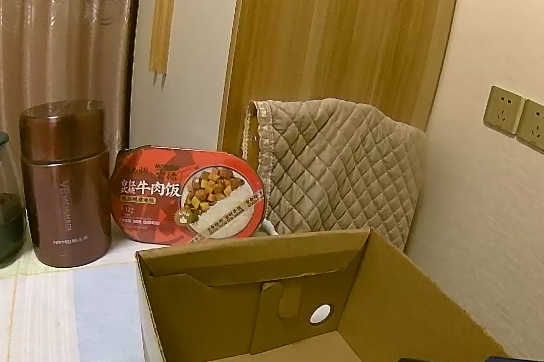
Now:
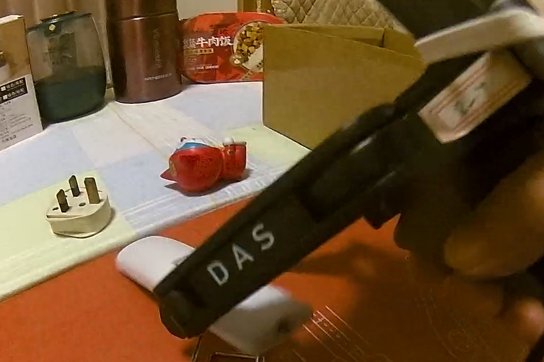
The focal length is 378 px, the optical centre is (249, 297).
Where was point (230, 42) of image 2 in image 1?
[179, 192]
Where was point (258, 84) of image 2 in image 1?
hidden
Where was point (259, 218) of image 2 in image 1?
moved
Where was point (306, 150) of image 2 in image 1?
out of view
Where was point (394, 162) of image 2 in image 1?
moved
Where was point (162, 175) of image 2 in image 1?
out of view
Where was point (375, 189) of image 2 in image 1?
moved
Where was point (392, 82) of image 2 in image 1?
out of view
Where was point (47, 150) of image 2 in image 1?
out of view
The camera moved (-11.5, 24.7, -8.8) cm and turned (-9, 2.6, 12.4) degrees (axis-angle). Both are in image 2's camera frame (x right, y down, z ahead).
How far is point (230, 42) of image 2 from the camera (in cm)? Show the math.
Same point in image 1: (179, 192)
Lens distortion: too large to triangulate
Estimated depth ≈ 52.9 cm
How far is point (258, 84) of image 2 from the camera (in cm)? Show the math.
Same point in image 1: hidden, so can't triangulate
Estimated depth ≈ 56.0 cm
